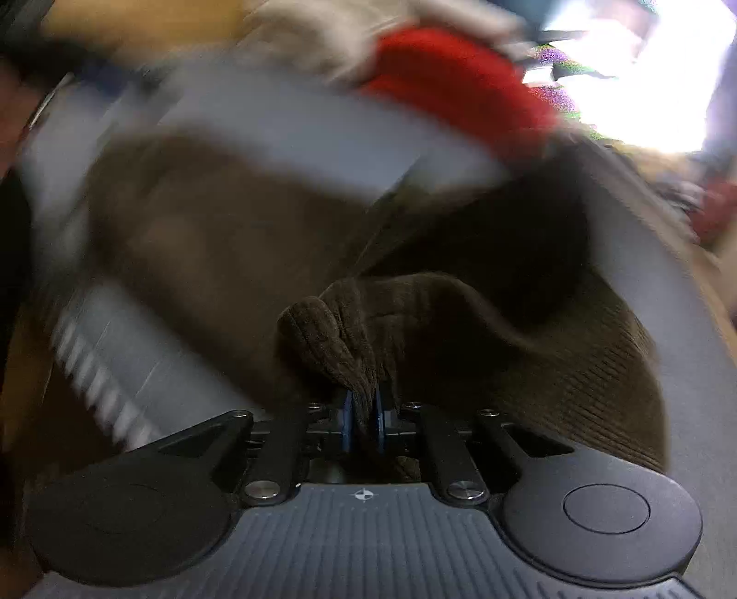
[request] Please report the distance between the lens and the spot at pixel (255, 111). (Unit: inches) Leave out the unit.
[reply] 22.6
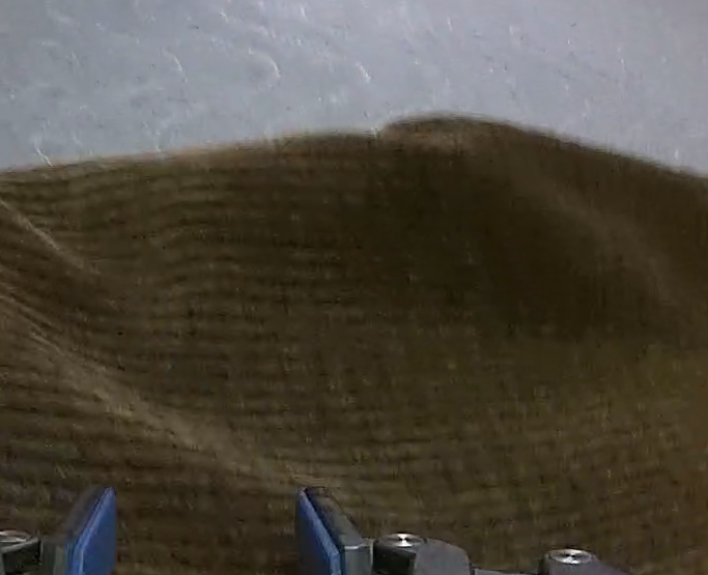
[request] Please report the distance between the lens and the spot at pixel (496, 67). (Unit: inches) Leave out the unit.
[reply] 20.2
